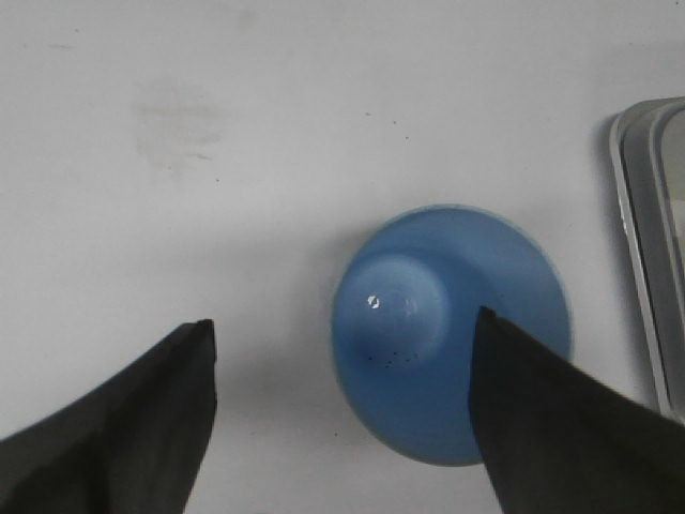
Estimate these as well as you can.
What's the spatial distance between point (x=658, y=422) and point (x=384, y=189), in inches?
The distance is about 7.0 inches.
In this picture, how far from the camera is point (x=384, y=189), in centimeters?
Its depth is about 24.1 centimeters.
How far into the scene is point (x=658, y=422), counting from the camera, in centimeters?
Somewhere near 7.2 centimeters.
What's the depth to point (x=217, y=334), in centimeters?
It's 22.4 centimeters away.
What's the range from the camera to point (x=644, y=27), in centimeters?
About 26.8 centimeters.
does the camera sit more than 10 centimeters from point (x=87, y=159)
yes
